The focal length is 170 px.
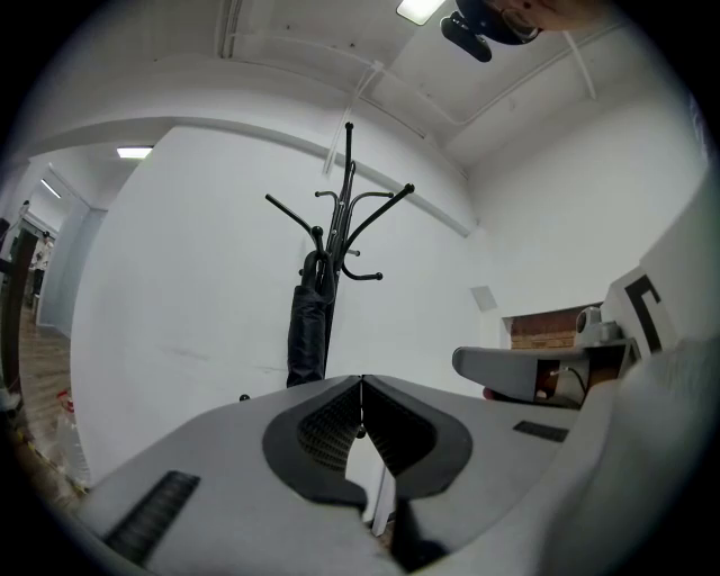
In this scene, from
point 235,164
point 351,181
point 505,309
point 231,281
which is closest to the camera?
point 351,181

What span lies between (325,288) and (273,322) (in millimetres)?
395

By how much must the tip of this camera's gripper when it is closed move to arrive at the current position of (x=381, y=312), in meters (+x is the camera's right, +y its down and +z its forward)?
(0.094, 0.068, 0.713)

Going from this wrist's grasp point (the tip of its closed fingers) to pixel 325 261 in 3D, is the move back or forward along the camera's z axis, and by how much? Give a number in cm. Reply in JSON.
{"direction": "forward", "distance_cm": 22.6}

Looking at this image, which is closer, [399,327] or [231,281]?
[231,281]

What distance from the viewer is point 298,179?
783 mm

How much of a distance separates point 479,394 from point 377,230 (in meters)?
1.459

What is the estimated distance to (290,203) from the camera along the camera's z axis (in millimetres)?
735

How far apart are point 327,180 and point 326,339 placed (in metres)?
0.897

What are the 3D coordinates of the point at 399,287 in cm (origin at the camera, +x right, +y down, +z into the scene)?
(21.2, -0.1, 91.1)

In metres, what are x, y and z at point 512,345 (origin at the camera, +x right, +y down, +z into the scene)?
(1.284, 0.497, 1.117)

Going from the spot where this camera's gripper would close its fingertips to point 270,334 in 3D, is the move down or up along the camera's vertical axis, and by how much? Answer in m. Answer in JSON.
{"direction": "down", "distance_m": 0.123}

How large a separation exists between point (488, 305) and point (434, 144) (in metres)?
1.879

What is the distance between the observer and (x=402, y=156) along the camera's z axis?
1.195 m

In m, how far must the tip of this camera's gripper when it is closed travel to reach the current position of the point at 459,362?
0.090

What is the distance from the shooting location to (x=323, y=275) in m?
0.336

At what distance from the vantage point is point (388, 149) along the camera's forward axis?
1141 millimetres

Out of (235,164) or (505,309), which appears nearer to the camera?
(235,164)

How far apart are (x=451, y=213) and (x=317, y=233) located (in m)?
1.457

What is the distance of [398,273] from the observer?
0.932 m

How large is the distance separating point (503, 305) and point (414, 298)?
34.03 inches

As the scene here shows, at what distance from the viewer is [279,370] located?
0.559 meters

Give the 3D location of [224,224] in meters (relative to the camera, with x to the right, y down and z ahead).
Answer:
(-0.575, -0.266, 0.577)

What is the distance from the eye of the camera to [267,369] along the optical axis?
54.1cm

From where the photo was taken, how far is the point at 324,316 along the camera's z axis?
0.312m

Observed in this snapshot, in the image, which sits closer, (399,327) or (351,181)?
(351,181)

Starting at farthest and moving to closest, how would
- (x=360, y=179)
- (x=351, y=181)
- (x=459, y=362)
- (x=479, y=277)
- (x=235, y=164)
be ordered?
(x=479, y=277)
(x=360, y=179)
(x=235, y=164)
(x=351, y=181)
(x=459, y=362)
